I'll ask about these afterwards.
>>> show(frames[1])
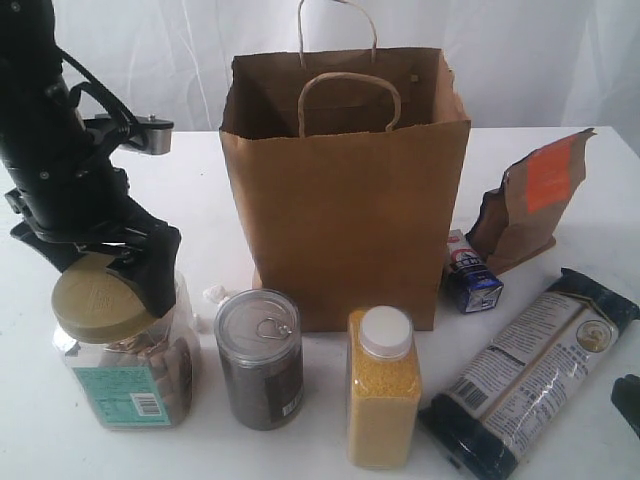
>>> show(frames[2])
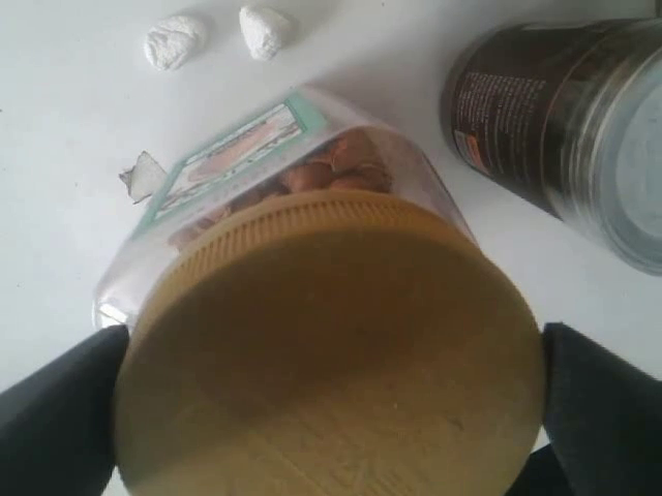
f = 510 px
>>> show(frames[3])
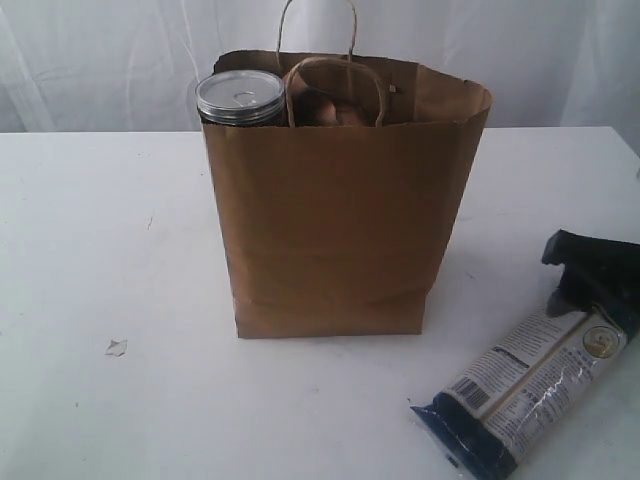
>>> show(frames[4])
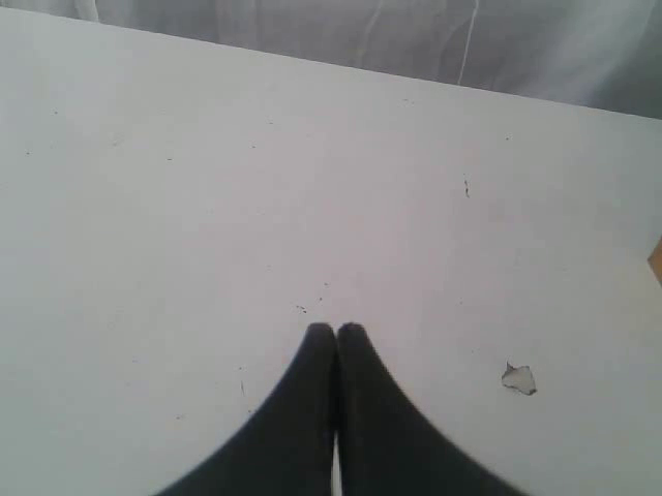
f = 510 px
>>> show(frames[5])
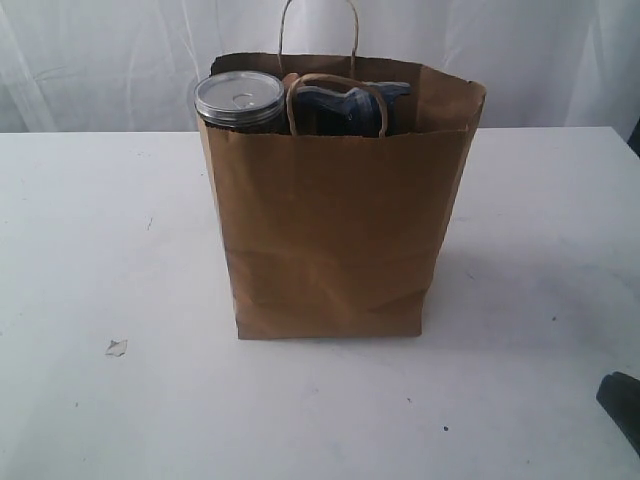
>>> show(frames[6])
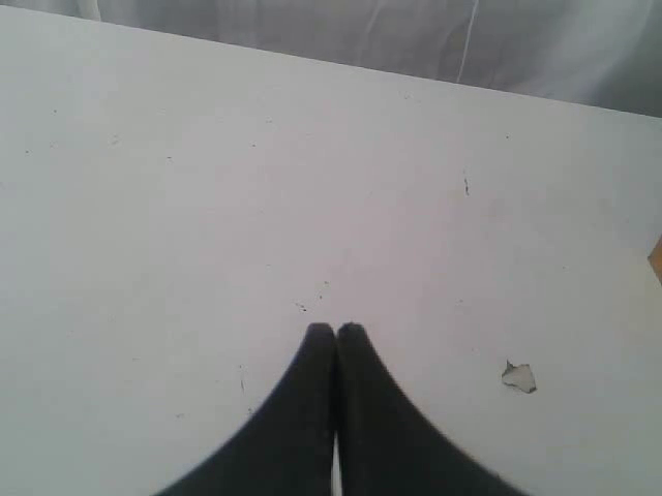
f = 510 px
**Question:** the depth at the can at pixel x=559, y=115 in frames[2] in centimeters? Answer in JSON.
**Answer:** {"result_cm": 15.7}

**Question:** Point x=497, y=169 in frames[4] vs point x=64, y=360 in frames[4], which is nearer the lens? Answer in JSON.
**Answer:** {"result": "point x=64, y=360 in frames[4]"}

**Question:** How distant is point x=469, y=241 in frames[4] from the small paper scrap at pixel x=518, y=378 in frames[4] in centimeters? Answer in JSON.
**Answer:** {"result_cm": 13.0}

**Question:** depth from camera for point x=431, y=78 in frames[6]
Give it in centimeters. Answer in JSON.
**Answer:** {"result_cm": 76.5}

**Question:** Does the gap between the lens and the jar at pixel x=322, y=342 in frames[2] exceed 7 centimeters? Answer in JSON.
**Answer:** {"result": true}

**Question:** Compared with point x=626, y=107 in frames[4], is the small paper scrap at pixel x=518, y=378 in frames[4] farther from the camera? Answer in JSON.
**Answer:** {"result": false}

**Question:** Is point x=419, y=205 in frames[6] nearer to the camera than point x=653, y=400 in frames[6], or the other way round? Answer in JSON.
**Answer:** {"result": "point x=653, y=400 in frames[6]"}

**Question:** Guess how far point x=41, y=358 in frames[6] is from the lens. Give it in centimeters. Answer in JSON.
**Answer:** {"result_cm": 27.3}

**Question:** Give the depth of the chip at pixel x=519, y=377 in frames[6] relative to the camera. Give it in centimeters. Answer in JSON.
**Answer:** {"result_cm": 30.5}

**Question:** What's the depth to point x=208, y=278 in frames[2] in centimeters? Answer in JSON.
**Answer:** {"result_cm": 8.3}

